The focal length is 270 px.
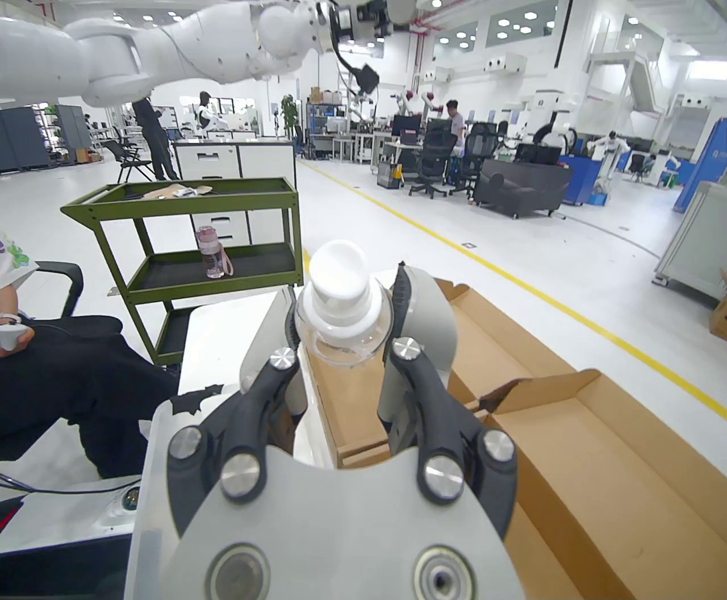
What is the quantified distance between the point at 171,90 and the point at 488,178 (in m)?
5.387

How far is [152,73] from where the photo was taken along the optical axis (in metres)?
0.422

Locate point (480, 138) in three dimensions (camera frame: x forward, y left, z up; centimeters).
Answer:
(368.0, -174.1, 206.5)

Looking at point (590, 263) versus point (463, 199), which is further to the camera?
point (463, 199)

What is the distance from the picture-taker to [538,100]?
9.113 ft

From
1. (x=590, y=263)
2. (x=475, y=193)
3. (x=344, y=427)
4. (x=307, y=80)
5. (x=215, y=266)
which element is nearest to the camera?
(x=344, y=427)

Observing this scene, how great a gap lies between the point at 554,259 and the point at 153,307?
2944 mm

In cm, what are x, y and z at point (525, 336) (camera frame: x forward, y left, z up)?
(54.2, -34.9, -10.2)

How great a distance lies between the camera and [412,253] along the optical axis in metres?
2.232

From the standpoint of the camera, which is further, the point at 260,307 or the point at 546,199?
the point at 546,199

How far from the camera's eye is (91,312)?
1.521 meters

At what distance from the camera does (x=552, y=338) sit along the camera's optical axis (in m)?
1.388

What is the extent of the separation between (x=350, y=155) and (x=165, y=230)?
4134 millimetres

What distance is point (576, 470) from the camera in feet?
0.994

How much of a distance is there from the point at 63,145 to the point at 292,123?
4.050 m

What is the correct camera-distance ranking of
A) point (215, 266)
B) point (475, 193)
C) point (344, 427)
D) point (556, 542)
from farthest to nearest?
point (475, 193), point (215, 266), point (344, 427), point (556, 542)

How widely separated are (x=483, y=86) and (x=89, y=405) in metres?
7.107

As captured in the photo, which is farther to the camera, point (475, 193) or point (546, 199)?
point (475, 193)

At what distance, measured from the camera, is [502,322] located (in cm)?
58.6

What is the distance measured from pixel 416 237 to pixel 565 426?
227.1 cm

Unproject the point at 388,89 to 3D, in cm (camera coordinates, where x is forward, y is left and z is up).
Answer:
(537.2, -67.0, 399.8)

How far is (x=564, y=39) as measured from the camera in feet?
13.565

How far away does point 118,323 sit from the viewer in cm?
80.7
